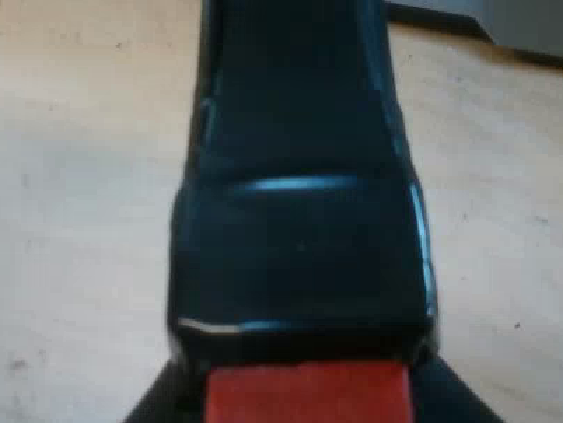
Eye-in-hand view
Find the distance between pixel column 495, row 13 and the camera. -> 25.6 cm
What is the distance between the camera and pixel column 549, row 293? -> 26.0 cm
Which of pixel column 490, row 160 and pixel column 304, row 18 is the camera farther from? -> pixel column 490, row 160
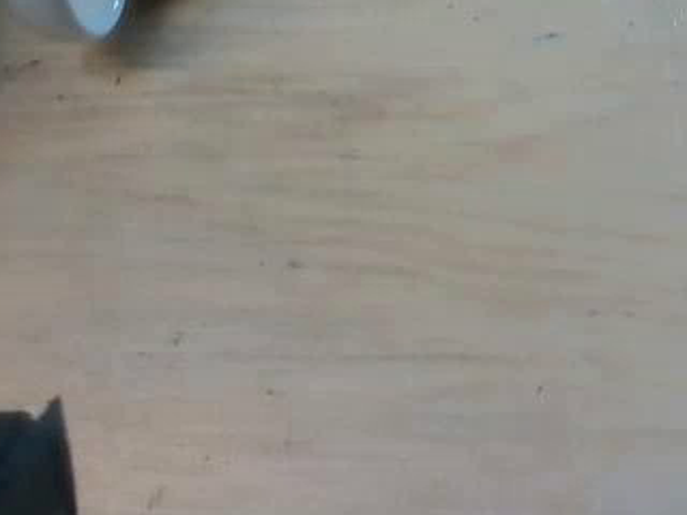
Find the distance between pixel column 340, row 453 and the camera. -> 29.4 cm
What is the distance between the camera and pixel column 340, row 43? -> 35.3 cm
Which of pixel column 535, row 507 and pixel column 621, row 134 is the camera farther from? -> pixel column 621, row 134
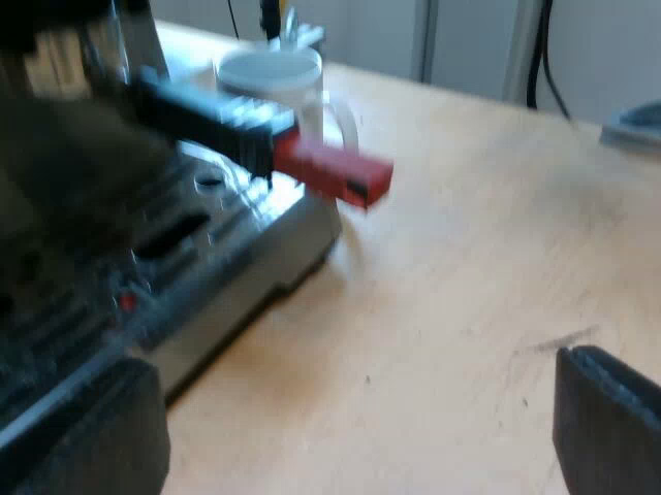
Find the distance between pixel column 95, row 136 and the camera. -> 39.4 cm
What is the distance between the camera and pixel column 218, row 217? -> 37.9 cm
